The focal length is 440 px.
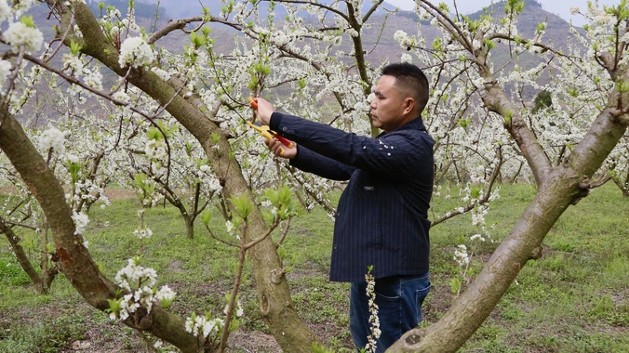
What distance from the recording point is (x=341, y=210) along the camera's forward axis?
8.21 feet

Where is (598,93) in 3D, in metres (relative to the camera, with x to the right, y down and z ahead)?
(4.99, -1.46, 7.79)

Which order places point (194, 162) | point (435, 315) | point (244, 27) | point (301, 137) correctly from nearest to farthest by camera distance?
point (301, 137) < point (244, 27) < point (435, 315) < point (194, 162)

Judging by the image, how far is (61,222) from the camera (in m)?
1.38

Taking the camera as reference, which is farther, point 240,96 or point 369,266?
point 240,96

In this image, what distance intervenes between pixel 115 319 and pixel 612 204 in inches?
577

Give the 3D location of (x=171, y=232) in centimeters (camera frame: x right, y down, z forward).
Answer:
(-353, 139, 1084)

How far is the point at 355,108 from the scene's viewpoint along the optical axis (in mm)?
4347

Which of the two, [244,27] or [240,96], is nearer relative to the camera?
[240,96]

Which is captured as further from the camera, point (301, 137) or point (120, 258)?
point (120, 258)

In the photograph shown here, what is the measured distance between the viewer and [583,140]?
1.98 metres

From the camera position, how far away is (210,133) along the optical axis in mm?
2316

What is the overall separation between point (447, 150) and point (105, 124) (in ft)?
21.9

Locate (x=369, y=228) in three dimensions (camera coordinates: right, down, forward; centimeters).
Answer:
(29, 27, 232)

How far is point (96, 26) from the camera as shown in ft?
7.51

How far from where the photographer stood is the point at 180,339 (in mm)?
1666

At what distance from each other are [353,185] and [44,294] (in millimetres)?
5821

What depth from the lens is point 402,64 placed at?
97.5 inches

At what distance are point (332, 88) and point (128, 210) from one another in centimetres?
1205

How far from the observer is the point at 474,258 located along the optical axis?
7853 mm

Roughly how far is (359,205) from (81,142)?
8762mm

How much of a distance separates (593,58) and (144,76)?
3.09 m

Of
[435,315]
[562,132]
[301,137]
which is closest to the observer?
[301,137]
